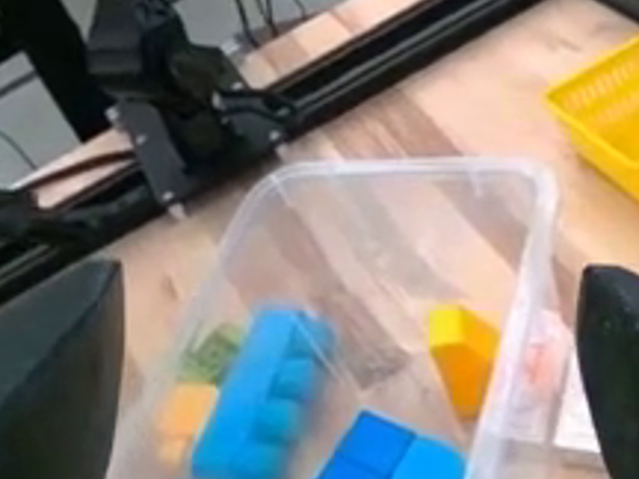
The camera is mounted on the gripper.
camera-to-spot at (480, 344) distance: 58.0 cm
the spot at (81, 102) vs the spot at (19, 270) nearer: the spot at (19, 270)
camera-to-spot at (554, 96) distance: 70.2 cm
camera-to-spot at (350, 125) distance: 85.7 cm
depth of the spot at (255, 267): 61.0 cm
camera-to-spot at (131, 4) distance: 75.8 cm
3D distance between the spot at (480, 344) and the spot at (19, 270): 45.3 cm
